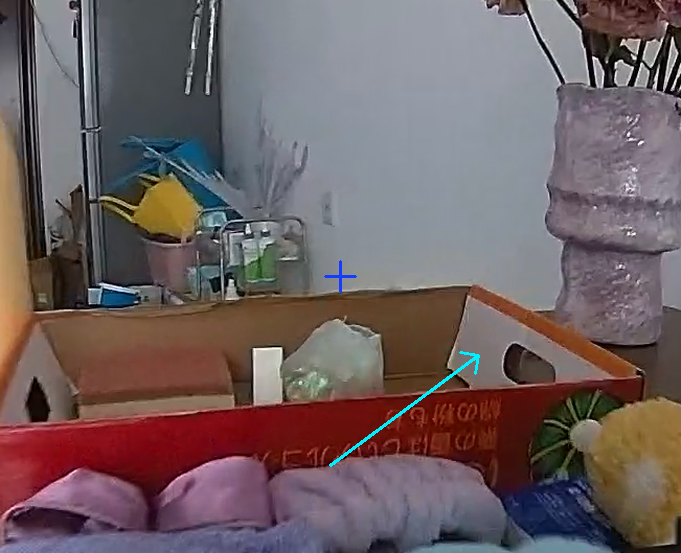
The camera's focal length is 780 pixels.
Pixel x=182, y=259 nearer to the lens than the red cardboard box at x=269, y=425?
Nope
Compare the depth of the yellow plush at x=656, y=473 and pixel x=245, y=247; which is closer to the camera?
The yellow plush at x=656, y=473
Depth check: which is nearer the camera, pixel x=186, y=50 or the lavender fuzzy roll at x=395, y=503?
The lavender fuzzy roll at x=395, y=503
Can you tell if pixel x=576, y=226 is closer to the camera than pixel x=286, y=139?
Yep
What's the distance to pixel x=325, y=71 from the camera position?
2.04 metres
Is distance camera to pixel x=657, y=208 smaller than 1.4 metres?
Yep
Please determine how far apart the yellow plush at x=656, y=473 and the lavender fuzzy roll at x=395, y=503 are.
0.11 metres
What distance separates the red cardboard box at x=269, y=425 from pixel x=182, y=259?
2.33 metres
